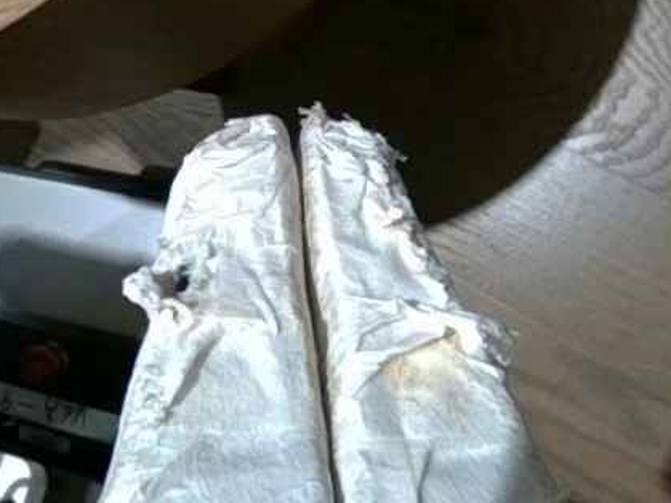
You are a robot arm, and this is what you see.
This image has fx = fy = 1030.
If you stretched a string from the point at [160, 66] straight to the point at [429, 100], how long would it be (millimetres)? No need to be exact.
499 mm
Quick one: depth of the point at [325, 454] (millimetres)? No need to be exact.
80 mm
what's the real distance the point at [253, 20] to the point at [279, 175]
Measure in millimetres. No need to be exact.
295 mm
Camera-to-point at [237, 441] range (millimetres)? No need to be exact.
78 mm
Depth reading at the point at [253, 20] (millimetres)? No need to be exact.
391 mm
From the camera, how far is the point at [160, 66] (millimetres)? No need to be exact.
376 mm
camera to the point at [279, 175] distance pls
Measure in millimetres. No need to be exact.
109 mm
